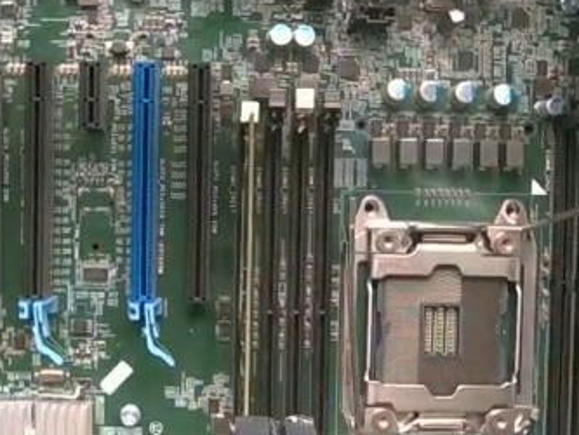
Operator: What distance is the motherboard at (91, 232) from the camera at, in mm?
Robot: 260mm
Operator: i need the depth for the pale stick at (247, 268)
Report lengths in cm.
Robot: 26.4cm
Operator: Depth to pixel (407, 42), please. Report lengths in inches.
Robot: 10.8in
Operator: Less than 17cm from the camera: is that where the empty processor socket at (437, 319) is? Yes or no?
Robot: no
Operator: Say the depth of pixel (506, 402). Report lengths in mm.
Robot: 274mm
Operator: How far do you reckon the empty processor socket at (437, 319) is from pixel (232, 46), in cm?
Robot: 13.3cm
